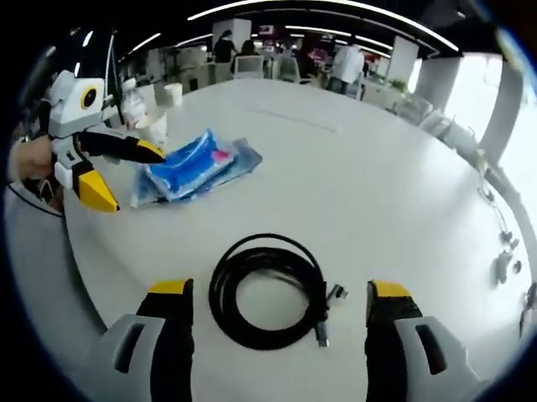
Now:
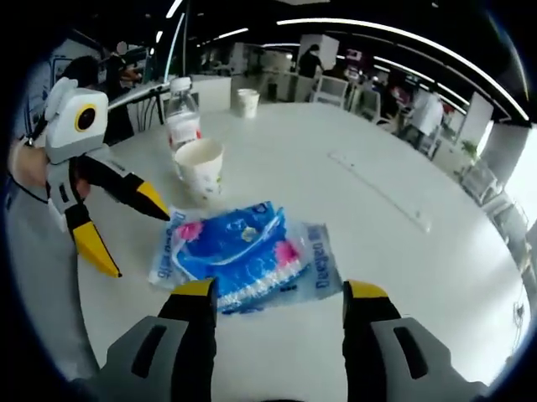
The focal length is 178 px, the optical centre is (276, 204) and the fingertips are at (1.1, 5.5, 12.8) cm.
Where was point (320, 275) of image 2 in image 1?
[246, 160]
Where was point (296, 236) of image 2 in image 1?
[225, 148]
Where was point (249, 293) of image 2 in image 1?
[198, 183]
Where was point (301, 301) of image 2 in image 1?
[236, 176]
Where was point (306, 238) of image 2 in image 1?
[232, 146]
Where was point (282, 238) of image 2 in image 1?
[215, 149]
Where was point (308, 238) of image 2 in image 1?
[233, 146]
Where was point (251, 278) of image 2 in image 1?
[198, 173]
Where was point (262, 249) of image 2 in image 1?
[202, 156]
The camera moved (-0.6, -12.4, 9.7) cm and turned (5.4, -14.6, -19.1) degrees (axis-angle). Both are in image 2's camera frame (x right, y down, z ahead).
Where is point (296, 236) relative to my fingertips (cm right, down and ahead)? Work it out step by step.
In image 1: (225, 148)
Lens distortion: too large to triangulate
Depth by eye ≈ 22.4 cm
Right of the camera = (x − centre x) × depth / focal length = (296 − 276) × 22.4 / 178 = 2.5 cm
Down from the camera = (y − centre y) × depth / focal length = (236 − 204) × 22.4 / 178 = 4.0 cm
Offset = (right, down, depth) − fingertips = (2.5, 4.0, 22.4) − (1.1, 5.5, 12.8) = (1.4, -1.5, 9.6) cm
If I closed now, would that point be between the fingertips? no
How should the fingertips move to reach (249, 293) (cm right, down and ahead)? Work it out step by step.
In image 1: (198, 183)
Lens distortion: too large to triangulate
Depth by eye ≈ 16.3 cm
Right of the camera ≈ -2.7 cm
Down from the camera ≈ 9.1 cm
Offset = (right, down, depth) − fingertips = (-2.7, 9.1, 16.3) − (1.1, 5.5, 12.8) = (-3.8, 3.6, 3.5) cm
If I closed now, would that point be between the fingertips? no
